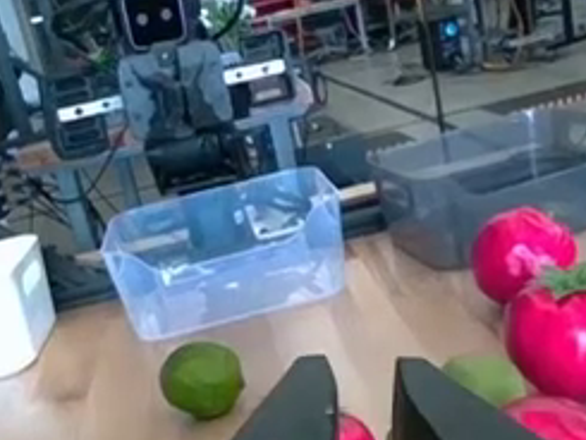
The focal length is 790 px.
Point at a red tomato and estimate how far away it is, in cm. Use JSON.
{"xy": [522, 245], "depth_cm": 51.5}
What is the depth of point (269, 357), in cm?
55.9
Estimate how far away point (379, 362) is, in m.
0.514
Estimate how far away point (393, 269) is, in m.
0.669
